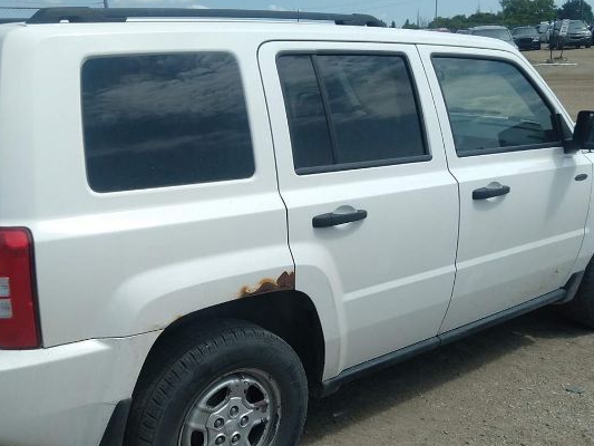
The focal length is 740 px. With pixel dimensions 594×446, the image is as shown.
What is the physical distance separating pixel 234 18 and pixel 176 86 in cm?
62

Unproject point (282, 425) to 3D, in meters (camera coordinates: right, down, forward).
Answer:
(-0.06, 0.87, 3.13)

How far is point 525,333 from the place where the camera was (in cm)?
503

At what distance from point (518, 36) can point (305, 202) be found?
38.1 meters

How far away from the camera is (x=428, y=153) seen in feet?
11.9

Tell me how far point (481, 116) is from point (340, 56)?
1.07 meters

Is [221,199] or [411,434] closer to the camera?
[221,199]

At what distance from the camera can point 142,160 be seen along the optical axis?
264cm

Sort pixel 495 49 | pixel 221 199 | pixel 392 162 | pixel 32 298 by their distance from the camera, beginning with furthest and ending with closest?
pixel 495 49, pixel 392 162, pixel 221 199, pixel 32 298

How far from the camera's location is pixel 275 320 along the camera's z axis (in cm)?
326

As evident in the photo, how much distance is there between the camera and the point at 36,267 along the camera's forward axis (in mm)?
2341

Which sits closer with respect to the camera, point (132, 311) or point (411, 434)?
point (132, 311)

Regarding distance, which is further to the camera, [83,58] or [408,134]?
[408,134]

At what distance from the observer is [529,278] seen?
14.0 ft

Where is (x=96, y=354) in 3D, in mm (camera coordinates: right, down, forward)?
(-685, 446, 2471)

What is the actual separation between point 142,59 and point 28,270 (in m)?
0.87

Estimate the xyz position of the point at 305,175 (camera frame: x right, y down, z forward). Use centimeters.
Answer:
(4, -20, 309)

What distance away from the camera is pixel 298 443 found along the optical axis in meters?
3.55

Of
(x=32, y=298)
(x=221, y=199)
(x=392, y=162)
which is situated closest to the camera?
(x=32, y=298)

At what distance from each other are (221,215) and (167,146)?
321 millimetres

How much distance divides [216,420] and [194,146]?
42.8 inches

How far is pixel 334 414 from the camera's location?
12.8ft

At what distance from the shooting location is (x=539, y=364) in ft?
14.9
